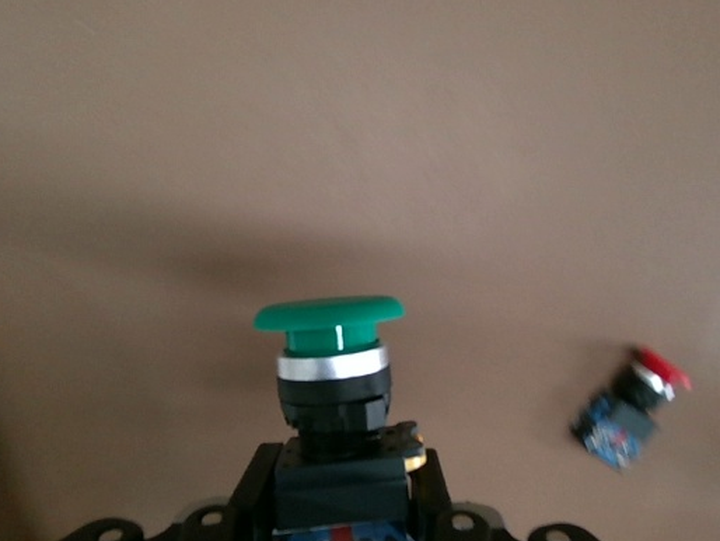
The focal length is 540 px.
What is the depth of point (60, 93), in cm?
31.1
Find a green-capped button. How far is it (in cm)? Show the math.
Position in the image: (322, 328)
Edge pixels: (327, 299), (332, 355)
Size in pixels = sqrt((332 - 327)**2 + (355 - 299)**2) = 56 px
Actual size ~ 1.4 cm
Distance from the camera = focal length * actual size / size in pixels = 540 * 1.4 / 56 = 13.5 cm
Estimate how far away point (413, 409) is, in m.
0.367
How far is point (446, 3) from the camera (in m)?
0.324
